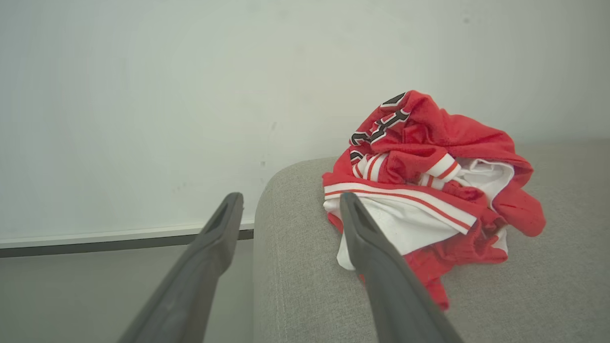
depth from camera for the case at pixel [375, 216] I can't find the case in this picture.
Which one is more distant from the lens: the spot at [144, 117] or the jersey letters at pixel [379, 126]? The spot at [144, 117] is farther.
